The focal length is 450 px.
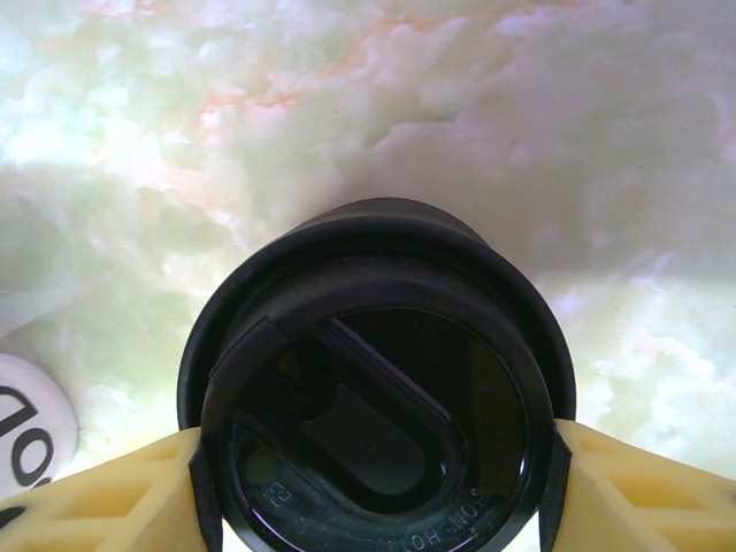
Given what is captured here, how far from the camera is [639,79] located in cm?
12.9

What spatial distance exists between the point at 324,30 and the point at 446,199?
64 mm

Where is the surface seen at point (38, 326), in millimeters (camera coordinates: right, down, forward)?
(-131, 19, 174)

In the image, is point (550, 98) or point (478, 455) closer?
point (478, 455)

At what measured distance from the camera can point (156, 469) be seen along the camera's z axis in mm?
74

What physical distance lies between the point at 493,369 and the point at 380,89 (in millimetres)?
95

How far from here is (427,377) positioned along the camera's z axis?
8.4 centimetres

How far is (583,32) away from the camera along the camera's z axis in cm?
12.8

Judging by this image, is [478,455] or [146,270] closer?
[478,455]

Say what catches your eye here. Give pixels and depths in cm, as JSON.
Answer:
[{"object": "top black lid", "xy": [380, 438], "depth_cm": 8.6}]

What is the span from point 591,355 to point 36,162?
206mm

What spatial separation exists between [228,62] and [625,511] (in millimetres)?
152

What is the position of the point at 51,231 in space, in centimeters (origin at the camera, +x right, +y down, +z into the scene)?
(-11.8, -1.7, 16.4)

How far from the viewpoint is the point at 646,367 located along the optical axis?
14.9 cm

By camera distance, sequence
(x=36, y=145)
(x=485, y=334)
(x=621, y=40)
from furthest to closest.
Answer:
1. (x=36, y=145)
2. (x=621, y=40)
3. (x=485, y=334)

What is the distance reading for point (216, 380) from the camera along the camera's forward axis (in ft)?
0.265

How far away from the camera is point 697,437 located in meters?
0.153

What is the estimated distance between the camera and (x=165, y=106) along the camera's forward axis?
0.484 feet
